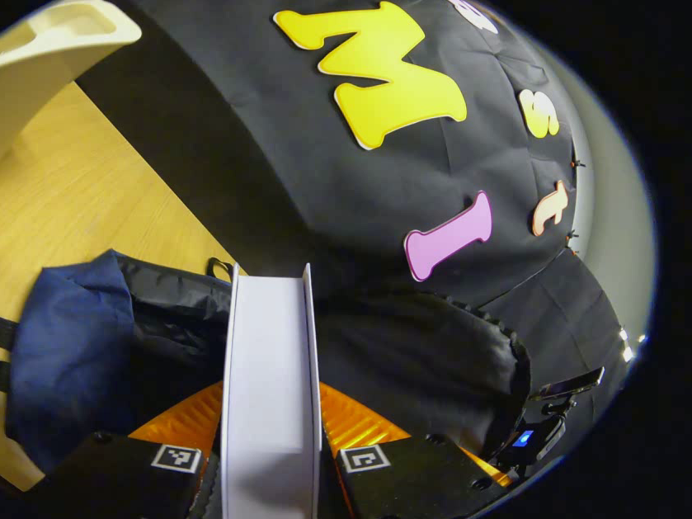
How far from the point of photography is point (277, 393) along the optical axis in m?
0.094

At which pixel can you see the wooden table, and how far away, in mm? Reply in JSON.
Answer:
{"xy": [78, 195], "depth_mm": 167}

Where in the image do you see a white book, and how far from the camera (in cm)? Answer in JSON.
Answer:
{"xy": [270, 401], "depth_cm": 9.1}

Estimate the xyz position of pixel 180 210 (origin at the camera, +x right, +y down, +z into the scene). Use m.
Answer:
(-0.289, -0.105, 0.389)

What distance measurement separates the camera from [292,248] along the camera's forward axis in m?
0.546

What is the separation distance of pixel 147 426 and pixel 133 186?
380 millimetres

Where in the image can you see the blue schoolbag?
(78, 360)

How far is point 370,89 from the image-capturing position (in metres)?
0.388

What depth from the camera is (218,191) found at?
0.413 metres

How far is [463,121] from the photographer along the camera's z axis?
0.484 metres

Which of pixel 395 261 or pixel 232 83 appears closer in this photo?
pixel 232 83

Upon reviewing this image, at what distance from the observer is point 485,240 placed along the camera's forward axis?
0.734 metres

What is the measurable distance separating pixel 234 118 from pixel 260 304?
0.380 meters

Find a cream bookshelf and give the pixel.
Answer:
(20, 63)

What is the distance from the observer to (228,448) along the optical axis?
7.0 cm

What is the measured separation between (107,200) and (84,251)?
10.1 centimetres

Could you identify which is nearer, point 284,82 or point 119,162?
point 119,162

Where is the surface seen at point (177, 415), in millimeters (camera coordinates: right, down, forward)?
(-67, 78, 76)

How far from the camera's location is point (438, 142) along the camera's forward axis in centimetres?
50.1

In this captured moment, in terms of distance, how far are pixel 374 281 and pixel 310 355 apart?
56.8cm

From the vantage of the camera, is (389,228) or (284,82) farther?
(389,228)
